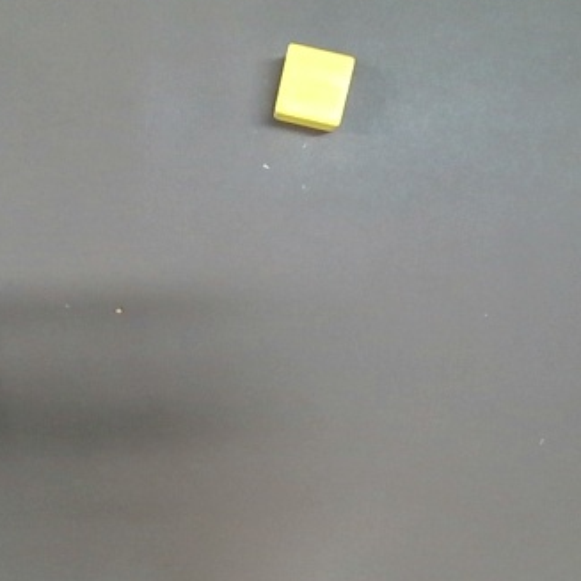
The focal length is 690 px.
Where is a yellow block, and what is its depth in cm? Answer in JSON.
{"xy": [315, 86], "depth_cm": 50.8}
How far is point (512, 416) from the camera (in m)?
0.61
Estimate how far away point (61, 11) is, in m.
0.53
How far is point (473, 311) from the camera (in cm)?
58.4
